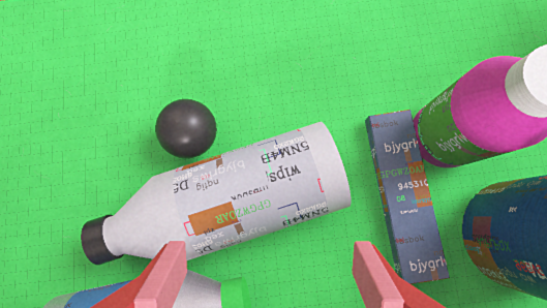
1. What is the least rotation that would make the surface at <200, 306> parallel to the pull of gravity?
55 deg
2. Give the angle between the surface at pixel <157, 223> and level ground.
8 deg
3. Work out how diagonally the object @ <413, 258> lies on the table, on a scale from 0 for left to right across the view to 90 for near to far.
81 deg
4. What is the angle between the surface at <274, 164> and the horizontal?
15 deg
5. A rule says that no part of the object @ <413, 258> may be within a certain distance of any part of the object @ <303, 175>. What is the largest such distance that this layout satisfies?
3 centimeters
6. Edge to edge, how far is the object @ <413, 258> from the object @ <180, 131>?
11 centimeters
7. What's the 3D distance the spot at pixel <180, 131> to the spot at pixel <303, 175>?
9 centimeters
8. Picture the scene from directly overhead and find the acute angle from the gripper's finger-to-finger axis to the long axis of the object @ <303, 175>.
18 deg
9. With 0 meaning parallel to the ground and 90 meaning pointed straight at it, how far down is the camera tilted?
80 deg
